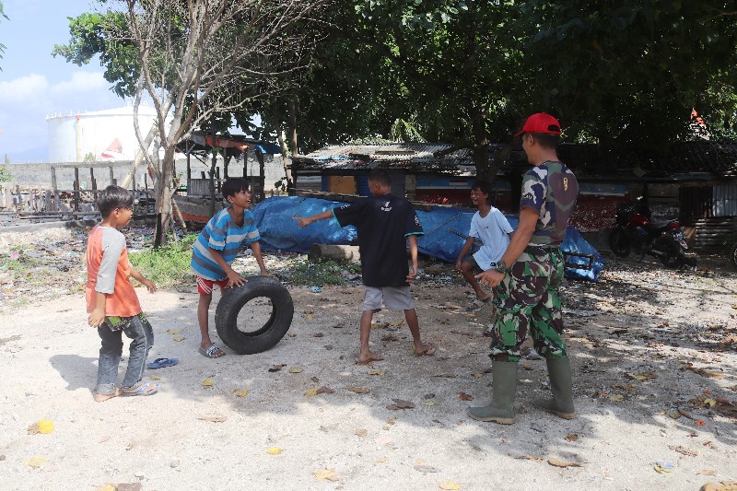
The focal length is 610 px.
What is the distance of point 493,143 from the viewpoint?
18406 mm

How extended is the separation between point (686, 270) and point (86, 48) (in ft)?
67.3

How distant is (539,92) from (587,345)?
4842 millimetres

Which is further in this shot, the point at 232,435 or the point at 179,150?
the point at 179,150

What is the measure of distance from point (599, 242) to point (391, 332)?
11282 mm

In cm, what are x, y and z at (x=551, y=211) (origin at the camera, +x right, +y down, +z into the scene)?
(116, -22, 386)

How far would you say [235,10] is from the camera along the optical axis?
1259 centimetres

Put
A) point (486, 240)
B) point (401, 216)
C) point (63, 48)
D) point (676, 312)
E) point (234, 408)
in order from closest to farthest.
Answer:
point (234, 408)
point (401, 216)
point (486, 240)
point (676, 312)
point (63, 48)

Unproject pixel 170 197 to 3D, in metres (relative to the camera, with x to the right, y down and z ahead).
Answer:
(-4.16, -1.01, 12.73)

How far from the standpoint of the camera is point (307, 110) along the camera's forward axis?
2091cm

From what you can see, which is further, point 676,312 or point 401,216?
point 676,312

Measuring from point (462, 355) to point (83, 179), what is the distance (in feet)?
116

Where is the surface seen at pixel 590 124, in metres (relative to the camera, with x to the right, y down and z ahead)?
(5.63, -3.07, 15.39)

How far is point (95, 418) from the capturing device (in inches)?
167

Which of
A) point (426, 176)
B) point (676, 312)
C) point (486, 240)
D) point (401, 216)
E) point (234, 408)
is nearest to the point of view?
point (234, 408)

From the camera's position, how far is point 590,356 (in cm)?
571

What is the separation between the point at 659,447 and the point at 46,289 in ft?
28.5

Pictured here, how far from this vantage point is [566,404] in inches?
163

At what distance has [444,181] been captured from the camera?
1847cm

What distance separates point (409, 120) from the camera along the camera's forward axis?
23.2 meters

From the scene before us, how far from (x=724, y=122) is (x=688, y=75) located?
6717mm

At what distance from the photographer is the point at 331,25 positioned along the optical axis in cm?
1442

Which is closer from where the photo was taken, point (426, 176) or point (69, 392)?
point (69, 392)
